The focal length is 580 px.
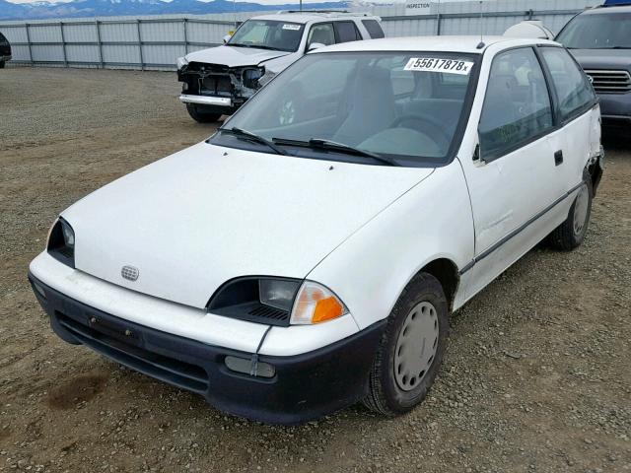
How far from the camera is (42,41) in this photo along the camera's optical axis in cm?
2488

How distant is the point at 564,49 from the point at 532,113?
1205 mm

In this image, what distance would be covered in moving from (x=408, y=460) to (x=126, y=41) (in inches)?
912

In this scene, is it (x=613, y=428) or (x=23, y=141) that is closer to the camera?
(x=613, y=428)

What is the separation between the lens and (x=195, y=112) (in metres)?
10.7

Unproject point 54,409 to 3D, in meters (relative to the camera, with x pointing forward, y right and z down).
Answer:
(2.69, -1.21, 0.80)

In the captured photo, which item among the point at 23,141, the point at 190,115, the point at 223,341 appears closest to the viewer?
the point at 223,341

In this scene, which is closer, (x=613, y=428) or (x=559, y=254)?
(x=613, y=428)

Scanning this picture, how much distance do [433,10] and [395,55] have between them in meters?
17.0

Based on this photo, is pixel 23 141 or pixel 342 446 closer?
pixel 342 446

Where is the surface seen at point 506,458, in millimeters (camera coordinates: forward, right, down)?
(2408, 790, 921)

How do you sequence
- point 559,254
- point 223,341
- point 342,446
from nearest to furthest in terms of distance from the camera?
point 223,341, point 342,446, point 559,254

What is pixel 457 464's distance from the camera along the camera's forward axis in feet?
7.82

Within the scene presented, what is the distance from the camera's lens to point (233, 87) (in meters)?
9.62

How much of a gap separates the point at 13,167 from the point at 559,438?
704cm

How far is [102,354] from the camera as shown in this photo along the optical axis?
248 cm

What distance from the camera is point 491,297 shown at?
387 cm

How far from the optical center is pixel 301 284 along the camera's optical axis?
6.86 feet

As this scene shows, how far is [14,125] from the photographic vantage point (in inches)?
408

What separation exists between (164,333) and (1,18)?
32.5m

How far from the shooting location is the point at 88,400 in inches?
108

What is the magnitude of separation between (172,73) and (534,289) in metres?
19.5

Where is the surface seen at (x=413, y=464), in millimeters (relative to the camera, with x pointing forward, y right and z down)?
(2381, 402, 934)
